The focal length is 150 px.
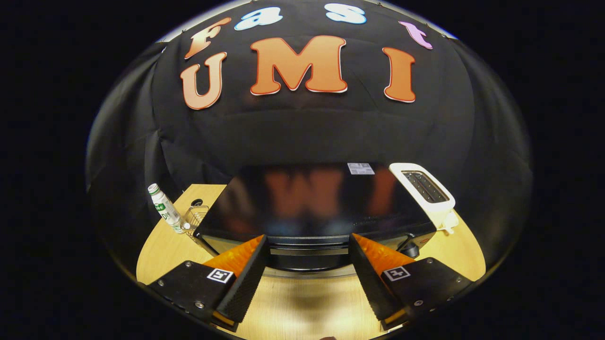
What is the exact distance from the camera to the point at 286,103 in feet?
1.648

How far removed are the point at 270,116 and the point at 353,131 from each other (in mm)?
324

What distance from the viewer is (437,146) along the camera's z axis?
55.8 cm

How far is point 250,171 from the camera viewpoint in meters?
0.285

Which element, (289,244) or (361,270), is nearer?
(361,270)

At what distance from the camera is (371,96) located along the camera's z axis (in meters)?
0.471

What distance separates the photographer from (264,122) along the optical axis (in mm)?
547

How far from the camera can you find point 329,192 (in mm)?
219

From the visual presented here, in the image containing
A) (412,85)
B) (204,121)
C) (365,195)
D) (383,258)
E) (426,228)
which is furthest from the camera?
(204,121)

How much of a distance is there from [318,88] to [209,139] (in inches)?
21.67

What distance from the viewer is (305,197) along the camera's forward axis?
0.695ft

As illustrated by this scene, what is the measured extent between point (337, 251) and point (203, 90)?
0.786 m

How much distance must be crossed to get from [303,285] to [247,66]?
0.785 m

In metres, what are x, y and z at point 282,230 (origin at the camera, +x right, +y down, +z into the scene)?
(-0.027, 0.069, 0.161)

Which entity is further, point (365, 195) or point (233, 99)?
point (233, 99)

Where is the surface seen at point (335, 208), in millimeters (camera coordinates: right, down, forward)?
(37, 46, 190)

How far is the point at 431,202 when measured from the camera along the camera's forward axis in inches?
9.44
